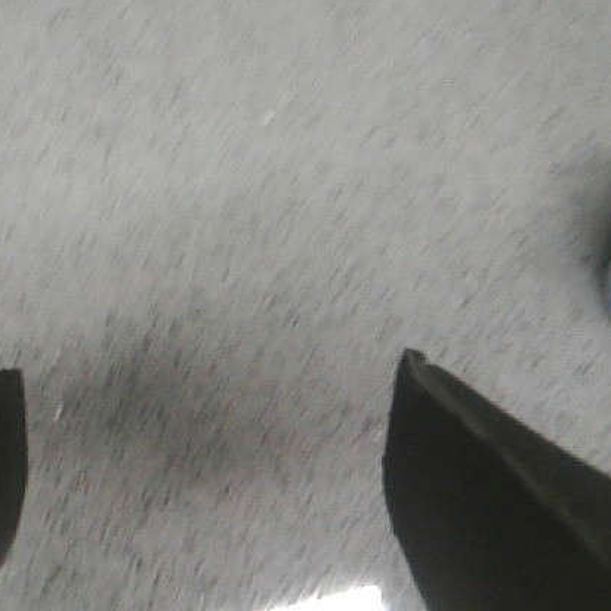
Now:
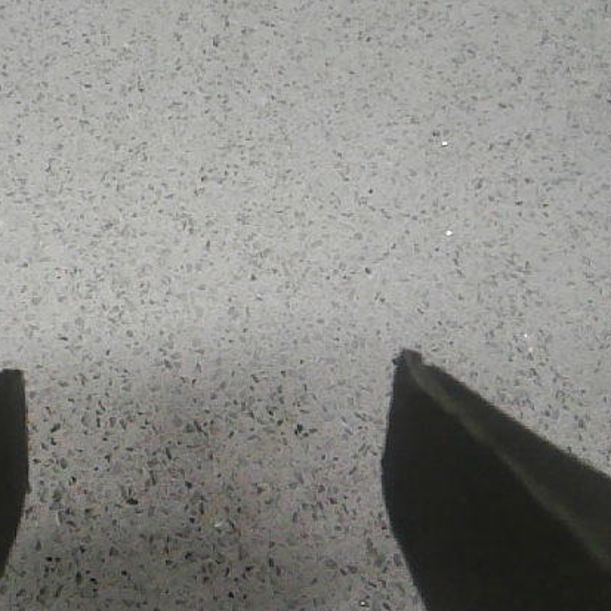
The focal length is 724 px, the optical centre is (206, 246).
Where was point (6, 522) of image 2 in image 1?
on the gripper
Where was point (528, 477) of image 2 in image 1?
on the gripper
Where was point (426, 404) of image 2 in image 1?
on the gripper
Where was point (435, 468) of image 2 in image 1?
on the gripper
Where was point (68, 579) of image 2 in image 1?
out of view
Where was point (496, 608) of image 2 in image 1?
on the gripper
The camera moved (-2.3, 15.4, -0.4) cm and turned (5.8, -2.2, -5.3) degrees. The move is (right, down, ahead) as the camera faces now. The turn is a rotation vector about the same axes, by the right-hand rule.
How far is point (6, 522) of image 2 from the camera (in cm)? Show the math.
Same point in image 1: it moves with the camera, so can't triangulate
Depth by eye ≈ 10.7 cm
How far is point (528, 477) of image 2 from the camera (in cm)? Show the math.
Same point in image 1: it moves with the camera, so can't triangulate
Depth by eye ≈ 7.9 cm
